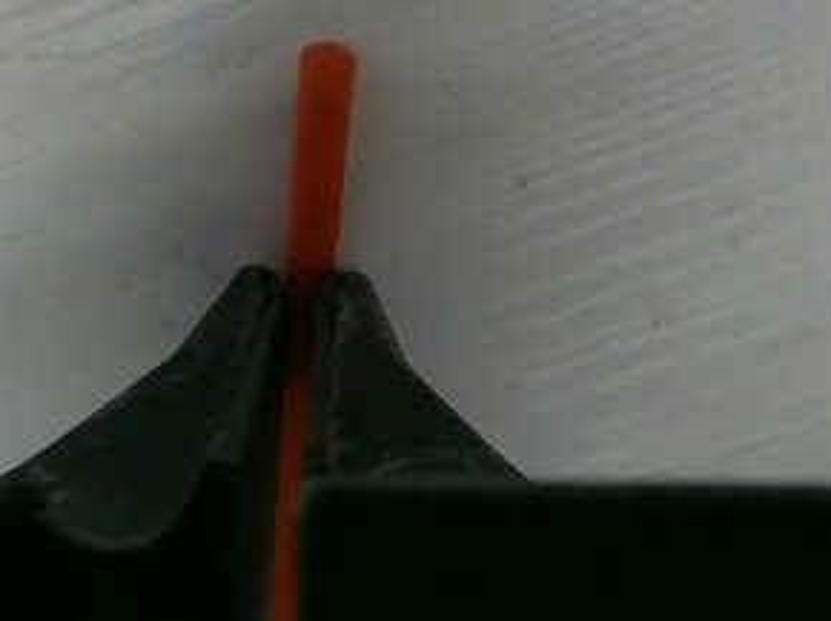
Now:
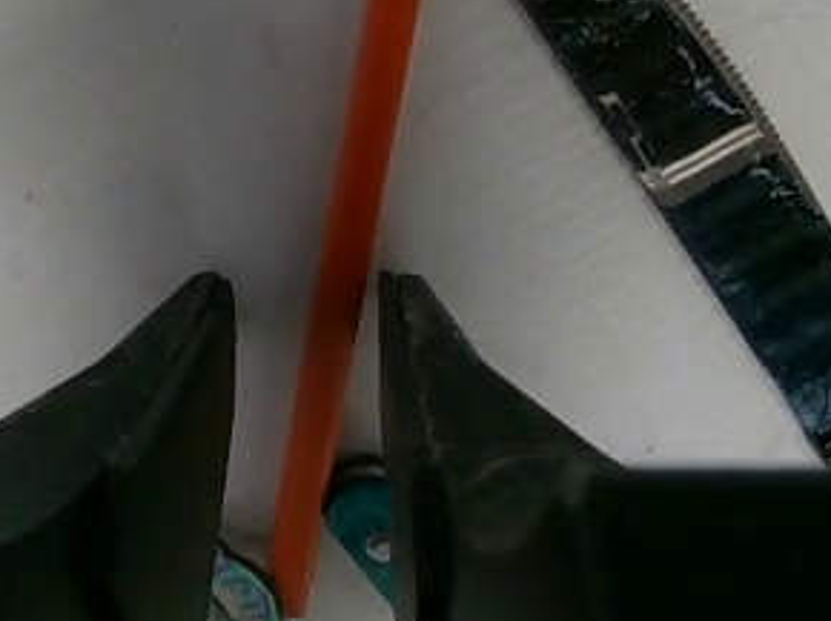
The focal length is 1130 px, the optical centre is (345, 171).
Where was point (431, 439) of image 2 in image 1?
on the gripper
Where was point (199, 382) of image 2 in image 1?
on the gripper
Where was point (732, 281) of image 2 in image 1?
out of view
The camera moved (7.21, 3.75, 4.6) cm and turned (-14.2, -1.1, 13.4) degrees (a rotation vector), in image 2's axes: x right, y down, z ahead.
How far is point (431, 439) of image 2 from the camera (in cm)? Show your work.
Match in image 1: it moves with the camera, so can't triangulate
Estimated depth ≈ 8.8 cm
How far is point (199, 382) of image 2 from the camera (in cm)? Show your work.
Match in image 1: it moves with the camera, so can't triangulate
Estimated depth ≈ 11.7 cm
